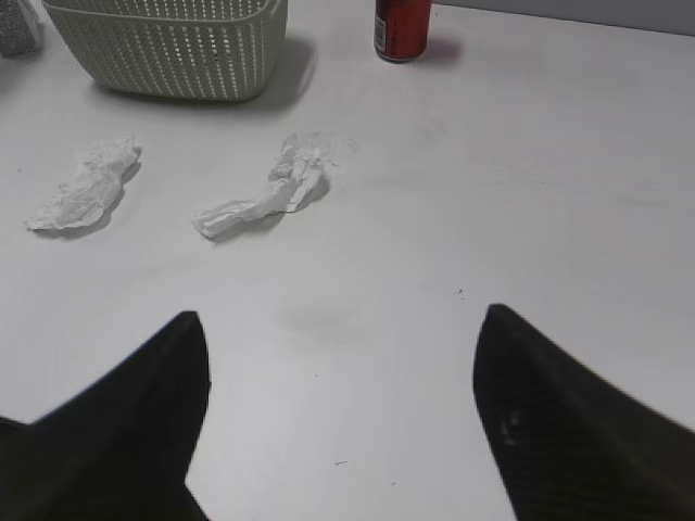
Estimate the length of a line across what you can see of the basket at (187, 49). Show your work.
Real size ≈ 18.8 cm
Opposite edges: (71, 50), (279, 50)
Size in the image = 279 - 71 = 208 px
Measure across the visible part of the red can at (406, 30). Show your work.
Real size ≈ 5.5 cm
Opposite edges: (375, 30), (428, 30)
Size in the image = 428 - 375 = 53 px
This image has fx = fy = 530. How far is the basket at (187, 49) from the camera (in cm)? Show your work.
Depth = focal length * real size / size in the image = 530 * 18.8 / 208 = 47.9 cm
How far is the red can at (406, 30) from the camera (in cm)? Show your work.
Depth = focal length * real size / size in the image = 530 * 5.5 / 53 = 55.0 cm
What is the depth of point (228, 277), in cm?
39.1
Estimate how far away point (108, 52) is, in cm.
48.2
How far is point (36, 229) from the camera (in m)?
0.421
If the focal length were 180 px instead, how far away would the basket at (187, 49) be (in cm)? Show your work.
Depth = focal length * real size / size in the image = 180 * 18.8 / 208 = 16.3 cm
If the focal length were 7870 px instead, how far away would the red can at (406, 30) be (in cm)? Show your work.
Depth = focal length * real size / size in the image = 7870 * 5.5 / 53 = 816.7 cm
